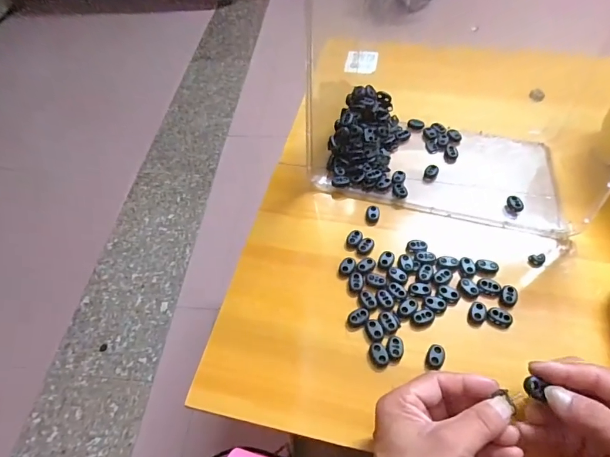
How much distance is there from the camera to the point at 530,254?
411 millimetres

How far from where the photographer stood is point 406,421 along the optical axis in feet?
0.903

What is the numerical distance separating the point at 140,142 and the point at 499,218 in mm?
1409

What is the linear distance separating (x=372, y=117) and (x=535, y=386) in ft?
1.159

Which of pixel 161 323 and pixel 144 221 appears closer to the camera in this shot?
pixel 161 323

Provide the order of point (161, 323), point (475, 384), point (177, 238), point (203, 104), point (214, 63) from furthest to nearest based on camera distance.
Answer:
point (214, 63) → point (203, 104) → point (177, 238) → point (161, 323) → point (475, 384)

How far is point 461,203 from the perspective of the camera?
456mm

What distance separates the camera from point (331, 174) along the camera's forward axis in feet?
1.594

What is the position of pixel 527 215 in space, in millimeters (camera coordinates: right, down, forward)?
(243, -14, 436)

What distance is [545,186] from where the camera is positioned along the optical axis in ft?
1.510

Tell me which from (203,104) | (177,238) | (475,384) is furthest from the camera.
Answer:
(203,104)

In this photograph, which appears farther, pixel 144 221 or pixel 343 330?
pixel 144 221

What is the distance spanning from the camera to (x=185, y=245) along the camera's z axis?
1.071 meters

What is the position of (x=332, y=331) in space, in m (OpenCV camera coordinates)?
(0.026, 0.099, 0.382)

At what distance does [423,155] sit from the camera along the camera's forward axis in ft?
1.650

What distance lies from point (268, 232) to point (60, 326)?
0.806 metres

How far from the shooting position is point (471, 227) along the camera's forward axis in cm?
43.5

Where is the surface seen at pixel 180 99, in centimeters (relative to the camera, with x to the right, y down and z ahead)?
(-46.4, -48.1, 149.0)

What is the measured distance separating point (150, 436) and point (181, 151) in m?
0.857

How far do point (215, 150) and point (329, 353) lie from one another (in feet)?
3.524

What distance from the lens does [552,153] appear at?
48.6cm

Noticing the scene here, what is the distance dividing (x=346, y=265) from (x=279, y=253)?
76 mm
